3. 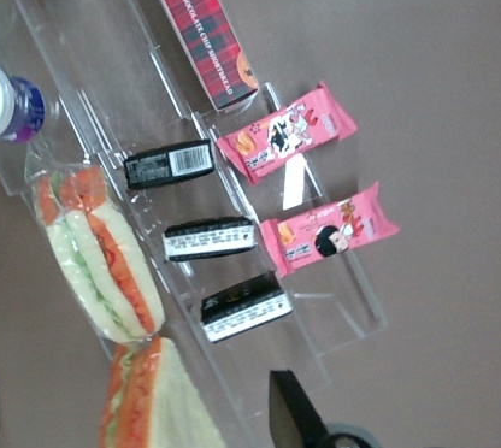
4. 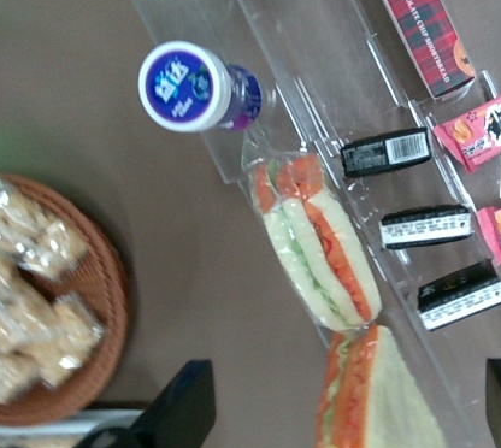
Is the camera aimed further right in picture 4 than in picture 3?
No.

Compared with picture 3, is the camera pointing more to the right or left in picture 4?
Left.

